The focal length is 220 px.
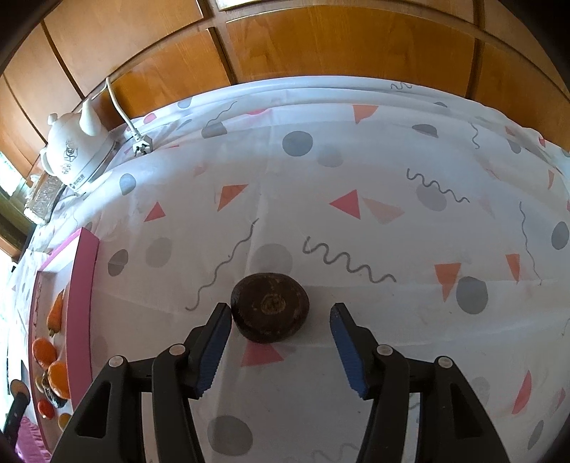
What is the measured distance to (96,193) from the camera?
0.24m

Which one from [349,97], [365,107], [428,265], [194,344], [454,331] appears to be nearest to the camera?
[194,344]

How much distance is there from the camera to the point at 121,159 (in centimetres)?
30.5

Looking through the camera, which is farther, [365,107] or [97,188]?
[97,188]

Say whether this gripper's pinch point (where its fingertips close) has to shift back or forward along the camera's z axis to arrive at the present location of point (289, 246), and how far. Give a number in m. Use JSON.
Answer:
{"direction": "forward", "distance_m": 0.028}

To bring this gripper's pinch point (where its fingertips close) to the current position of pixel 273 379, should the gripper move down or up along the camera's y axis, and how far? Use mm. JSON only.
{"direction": "down", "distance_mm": 42}

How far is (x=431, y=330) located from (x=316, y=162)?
0.17m

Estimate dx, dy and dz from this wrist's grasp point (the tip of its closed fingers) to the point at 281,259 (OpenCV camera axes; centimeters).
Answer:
(0.0, -2.9, 2.4)

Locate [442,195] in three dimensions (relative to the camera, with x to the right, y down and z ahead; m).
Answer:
(0.144, -0.047, 0.151)

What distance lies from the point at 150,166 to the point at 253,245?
18.1 centimetres

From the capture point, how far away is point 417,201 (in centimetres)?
15.4

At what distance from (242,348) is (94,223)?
0.27m

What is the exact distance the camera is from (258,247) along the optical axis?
0.16m

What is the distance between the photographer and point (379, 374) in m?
0.06

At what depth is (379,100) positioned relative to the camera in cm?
20.7

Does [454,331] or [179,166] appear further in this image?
[179,166]

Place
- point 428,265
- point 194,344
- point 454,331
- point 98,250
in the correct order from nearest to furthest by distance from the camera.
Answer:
point 194,344
point 454,331
point 428,265
point 98,250

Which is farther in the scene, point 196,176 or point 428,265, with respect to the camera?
point 196,176

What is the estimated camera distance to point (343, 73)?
23.3cm

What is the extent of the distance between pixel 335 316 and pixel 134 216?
0.23 meters

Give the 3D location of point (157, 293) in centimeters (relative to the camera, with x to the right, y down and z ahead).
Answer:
(-9.9, 3.6, 15.4)

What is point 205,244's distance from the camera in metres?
0.17

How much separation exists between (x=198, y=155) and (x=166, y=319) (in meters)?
0.17

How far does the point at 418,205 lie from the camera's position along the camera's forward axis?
0.498 ft

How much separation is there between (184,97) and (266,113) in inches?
9.11

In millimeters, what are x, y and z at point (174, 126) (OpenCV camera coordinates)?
(-183, -210, 302)

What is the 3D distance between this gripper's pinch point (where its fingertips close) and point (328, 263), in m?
0.04
